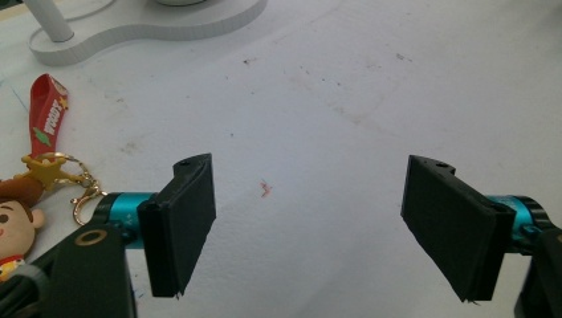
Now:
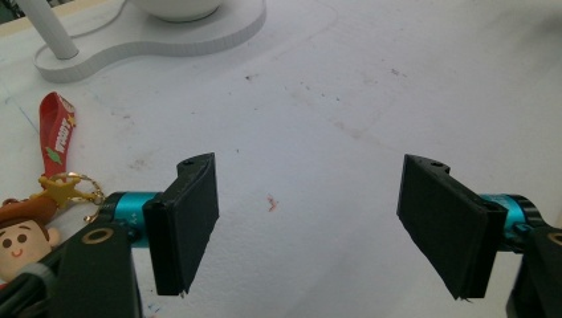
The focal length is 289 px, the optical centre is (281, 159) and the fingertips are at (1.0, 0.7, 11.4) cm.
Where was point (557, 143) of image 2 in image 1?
out of view
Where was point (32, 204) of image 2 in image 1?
[16, 185]
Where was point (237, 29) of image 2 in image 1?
[237, 12]
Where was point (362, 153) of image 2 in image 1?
[363, 138]
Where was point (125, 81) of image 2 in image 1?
[120, 64]
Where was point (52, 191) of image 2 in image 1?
[37, 171]
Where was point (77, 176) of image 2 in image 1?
[63, 157]
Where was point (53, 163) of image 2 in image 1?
[41, 144]
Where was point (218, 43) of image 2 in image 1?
[216, 26]
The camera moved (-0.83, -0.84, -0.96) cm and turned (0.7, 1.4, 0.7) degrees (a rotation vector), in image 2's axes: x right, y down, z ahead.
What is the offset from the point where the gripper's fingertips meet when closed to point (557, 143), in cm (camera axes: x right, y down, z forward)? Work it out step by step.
Same point in image 1: out of view, so can't triangulate
Estimated depth ≈ 23.3 cm
Right of the camera ≈ 22.5 cm
Down from the camera ≈ -1.3 cm
Offset = (right, down, depth) − fingertips = (22.5, -1.3, 23.3) − (1.0, 0.7, 11.4) = (21.5, -2.0, 11.9) cm
Would closing now pinch that exact spot? no
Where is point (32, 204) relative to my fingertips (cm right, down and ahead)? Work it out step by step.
Same point in image 1: (16, 185)
Lens distortion: small
With the camera's turn undone = (16, 185) rotated by (-0.7, -1.4, -0.7) degrees = (3, 193)
Shift in x = 3 − 32 = -29 px
Pixels from centre = 3 − 281 = -278 px
Depth = (focal length × move right − pixels from centre × move ahead) ÷ shift = (289 × (-0.83) − (-278) × (-0.96)) ÷ (-29) = (-239.87 − 266.88) ÷ (-29) = -506.75 ÷ (-29) = 17.5 cm
Right of the camera ≈ -15.3 cm
Down from the camera ≈ 2.8 cm
Offset = (right, down, depth) − fingertips = (-15.3, 2.8, 17.5) − (1.0, 0.7, 11.4) = (-16.3, 2.1, 6.1) cm
Would closing now pinch that exact spot? no
